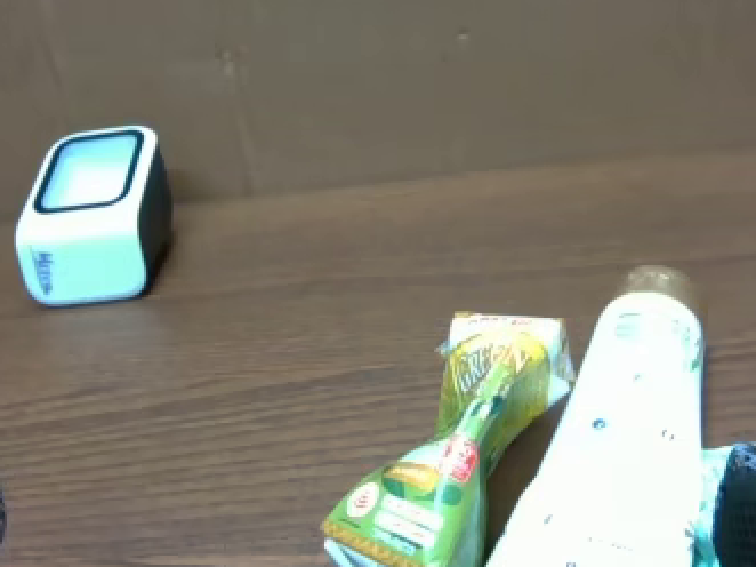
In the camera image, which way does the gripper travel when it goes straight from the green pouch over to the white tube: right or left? right
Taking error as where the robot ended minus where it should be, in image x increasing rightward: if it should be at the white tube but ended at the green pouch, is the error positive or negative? negative
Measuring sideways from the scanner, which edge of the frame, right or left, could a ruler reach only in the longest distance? right
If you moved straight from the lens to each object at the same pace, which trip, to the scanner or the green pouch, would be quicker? the green pouch
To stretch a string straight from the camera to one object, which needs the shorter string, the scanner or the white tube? the white tube
